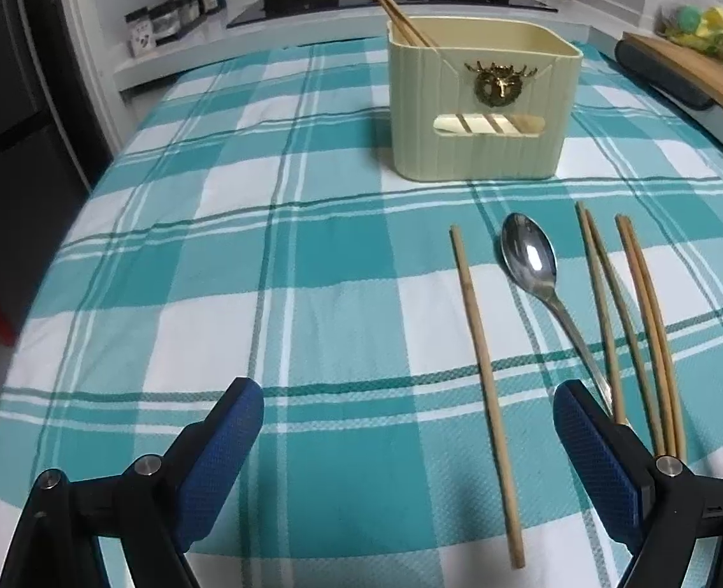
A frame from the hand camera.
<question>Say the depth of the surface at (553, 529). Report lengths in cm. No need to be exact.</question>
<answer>Roughly 15 cm.</answer>
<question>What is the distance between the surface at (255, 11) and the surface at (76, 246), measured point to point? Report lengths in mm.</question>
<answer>About 751 mm, straight-line.</answer>
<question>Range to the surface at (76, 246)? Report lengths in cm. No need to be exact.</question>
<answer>I'd say 33 cm.</answer>
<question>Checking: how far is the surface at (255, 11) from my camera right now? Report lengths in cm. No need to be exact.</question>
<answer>I'd estimate 75 cm.</answer>
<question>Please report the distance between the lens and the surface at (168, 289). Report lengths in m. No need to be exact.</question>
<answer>That's 0.28 m.</answer>
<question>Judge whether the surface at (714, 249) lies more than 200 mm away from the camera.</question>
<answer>yep</answer>
